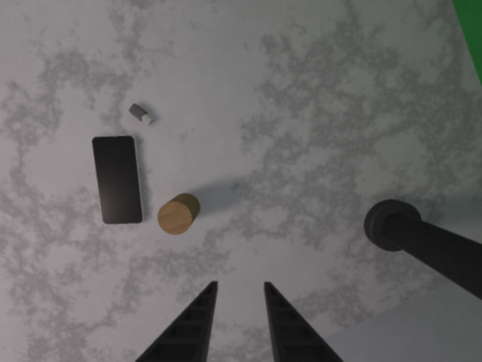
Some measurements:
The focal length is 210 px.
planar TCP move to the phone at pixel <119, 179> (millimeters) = 210 to the left and 28 up
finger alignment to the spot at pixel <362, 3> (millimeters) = 189 to the right and 303 up
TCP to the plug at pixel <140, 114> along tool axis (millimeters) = 247
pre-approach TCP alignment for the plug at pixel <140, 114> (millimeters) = 165 to the left and 134 up
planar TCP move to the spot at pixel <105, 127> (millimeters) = 231 to the left and 114 up
